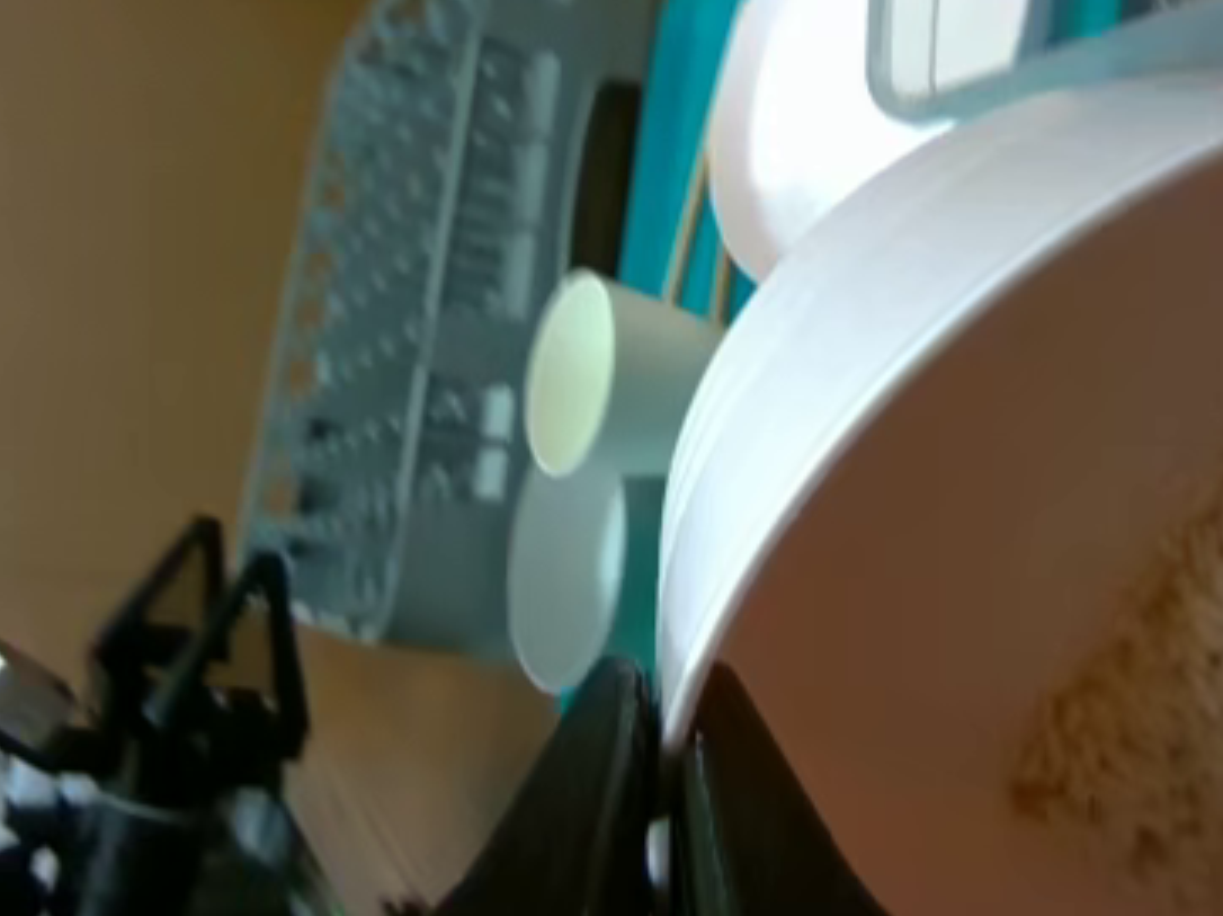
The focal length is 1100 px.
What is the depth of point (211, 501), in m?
1.030
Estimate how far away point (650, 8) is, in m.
0.636
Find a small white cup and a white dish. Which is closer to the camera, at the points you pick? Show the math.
Small white cup: at (619, 356), depth ≈ 39.0 cm
White dish: at (799, 130), depth ≈ 46.3 cm
Comparison: 39.0 < 46.3
Answer: small white cup
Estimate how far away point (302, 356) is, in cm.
99.5
